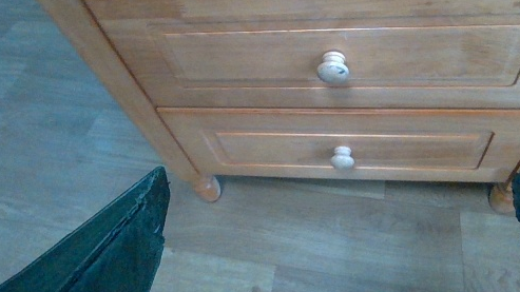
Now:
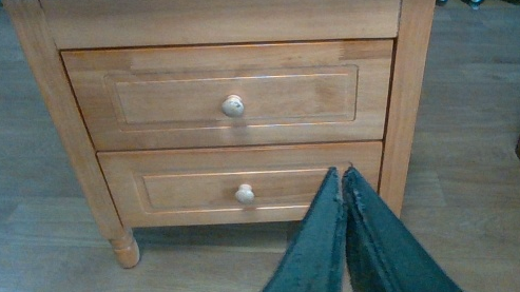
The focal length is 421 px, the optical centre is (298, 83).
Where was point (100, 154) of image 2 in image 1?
[161, 109]
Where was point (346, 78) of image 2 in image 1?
[518, 32]
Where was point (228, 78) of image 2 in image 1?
[326, 29]
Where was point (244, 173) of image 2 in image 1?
[342, 135]
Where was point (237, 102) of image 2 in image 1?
[339, 65]
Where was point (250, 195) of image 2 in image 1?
[349, 161]
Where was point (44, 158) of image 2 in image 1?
hidden
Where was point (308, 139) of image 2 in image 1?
[437, 105]
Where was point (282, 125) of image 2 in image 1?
[401, 88]
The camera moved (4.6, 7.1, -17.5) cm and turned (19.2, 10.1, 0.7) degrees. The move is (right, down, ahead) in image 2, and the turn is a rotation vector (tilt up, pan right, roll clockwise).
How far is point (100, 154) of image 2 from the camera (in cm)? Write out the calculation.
Match in image 1: (161, 109)
Lens distortion: small
Without the rotation = (161, 109) rotated by (-19.2, -10.1, -0.7) degrees = (57, 271)
Disparity in y = 271 - 154 = 117 px
Pixels from centre = 271 - 83 = 188 px
Depth = (focal length · move down - pixels from centre · move ahead) / disparity = (421 · 7.1 - 188 · (-17.5)) / 117 = (2989.1 - (-3290)) / 117 = 6279.1 / 117 = 53.7 cm
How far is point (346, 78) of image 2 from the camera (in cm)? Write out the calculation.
Match in image 1: (518, 32)
Lens distortion: small
Without the rotation = (518, 32) rotated by (-19.2, -10.1, -0.7) degrees = (433, 172)
Disparity in y = 172 - 78 = 94 px
Pixels from centre = 172 - 83 = 89 px
Depth = (focal length · move down - pixels from centre · move ahead) / disparity = (421 · 7.1 - 89 · (-17.5)) / 94 = (2989.1 - (-1557.5)) / 94 = 4546.6 / 94 = 48.4 cm
